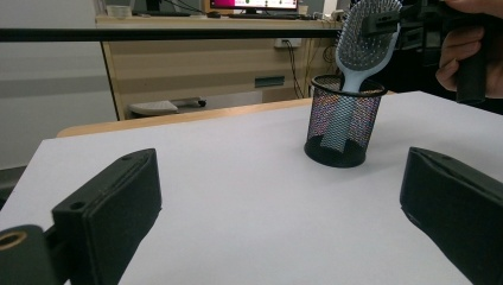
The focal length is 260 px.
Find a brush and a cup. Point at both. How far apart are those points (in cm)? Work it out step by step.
Brush: at (363, 52), depth: about 31.4 cm
Cup: at (343, 109), depth: about 28.8 cm
Offset across the image: about 8.1 cm
Depth offset = 31.4 - 28.8 = 2.6 cm
Straight-line distance = sqrt(offset across the image^2 + depth offset^2) = sqrt(8.1^2 + 2.6^2) = 8.5 cm
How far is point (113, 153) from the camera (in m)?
0.331
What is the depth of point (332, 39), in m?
1.615
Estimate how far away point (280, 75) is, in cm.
162.1
